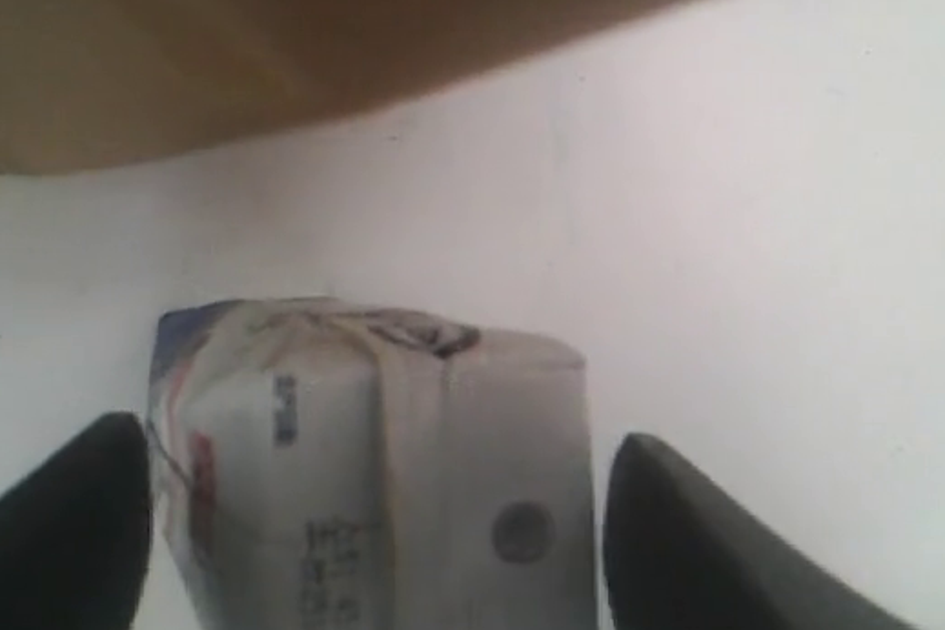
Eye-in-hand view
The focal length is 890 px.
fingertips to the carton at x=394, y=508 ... 2.6cm
